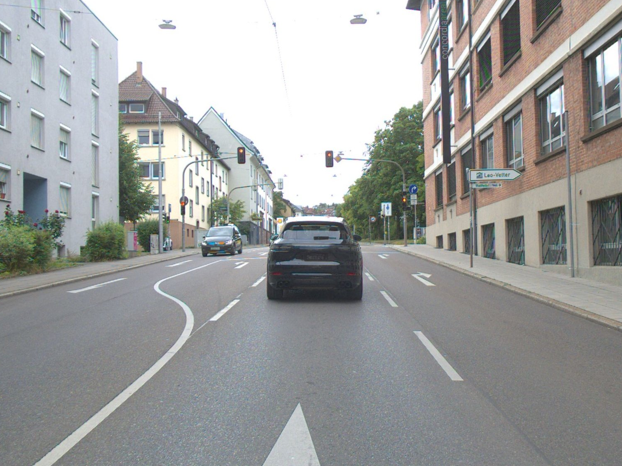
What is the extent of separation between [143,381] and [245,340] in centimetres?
244

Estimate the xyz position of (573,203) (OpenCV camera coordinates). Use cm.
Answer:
(697, -73, 1750)

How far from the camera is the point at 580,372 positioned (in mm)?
7020

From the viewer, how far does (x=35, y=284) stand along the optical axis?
2063 cm

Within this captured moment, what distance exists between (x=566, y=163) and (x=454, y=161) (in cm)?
1652

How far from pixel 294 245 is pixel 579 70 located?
9.47 metres

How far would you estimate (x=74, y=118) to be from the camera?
34931 millimetres

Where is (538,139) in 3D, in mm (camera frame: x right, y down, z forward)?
(7166, -2805, 20772)

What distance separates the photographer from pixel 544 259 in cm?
2047

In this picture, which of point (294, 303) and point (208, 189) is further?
point (208, 189)

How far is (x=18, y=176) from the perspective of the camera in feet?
93.8

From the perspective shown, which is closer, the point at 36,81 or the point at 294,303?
the point at 294,303

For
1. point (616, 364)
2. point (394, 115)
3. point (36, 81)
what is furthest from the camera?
point (394, 115)

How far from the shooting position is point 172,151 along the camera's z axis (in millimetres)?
62243

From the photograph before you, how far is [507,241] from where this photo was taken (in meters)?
24.4

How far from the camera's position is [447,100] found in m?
33.2

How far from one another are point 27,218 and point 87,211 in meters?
10.3

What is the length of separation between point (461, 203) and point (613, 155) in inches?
692

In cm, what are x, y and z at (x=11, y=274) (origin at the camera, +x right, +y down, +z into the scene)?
(-985, 132, 2264)

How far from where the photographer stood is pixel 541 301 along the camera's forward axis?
13.5 m

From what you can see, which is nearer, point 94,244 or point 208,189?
point 94,244

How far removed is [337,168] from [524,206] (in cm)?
2255

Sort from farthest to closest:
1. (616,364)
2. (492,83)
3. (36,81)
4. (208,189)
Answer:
(208,189), (36,81), (492,83), (616,364)
